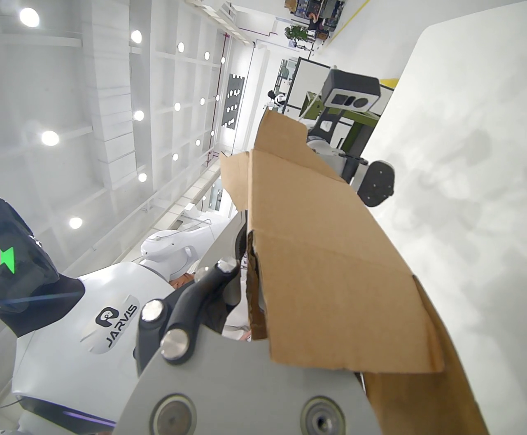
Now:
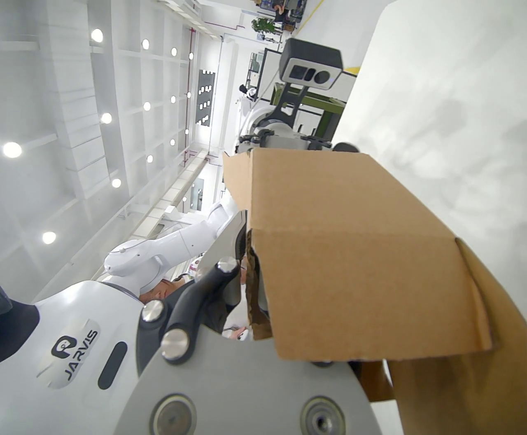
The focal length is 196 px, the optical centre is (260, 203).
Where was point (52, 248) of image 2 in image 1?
[78, 233]
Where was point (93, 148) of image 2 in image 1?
[124, 142]
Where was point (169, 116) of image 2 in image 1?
[196, 117]
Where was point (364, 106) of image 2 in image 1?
[395, 125]
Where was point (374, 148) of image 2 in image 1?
[404, 165]
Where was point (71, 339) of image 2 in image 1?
[113, 310]
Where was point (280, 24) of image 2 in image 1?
[313, 33]
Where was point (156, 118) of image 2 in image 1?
[184, 119]
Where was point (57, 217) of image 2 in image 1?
[86, 204]
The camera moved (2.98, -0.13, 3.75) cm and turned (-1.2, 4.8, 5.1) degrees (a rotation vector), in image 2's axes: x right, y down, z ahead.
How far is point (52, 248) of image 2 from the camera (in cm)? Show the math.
Same point in image 1: (78, 233)
Lens distortion: too large to triangulate
Depth by eye ≈ 347.1 cm
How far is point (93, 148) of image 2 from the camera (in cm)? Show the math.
Same point in image 1: (124, 142)
Lens distortion: too large to triangulate
Depth by eye ≈ 398.0 cm
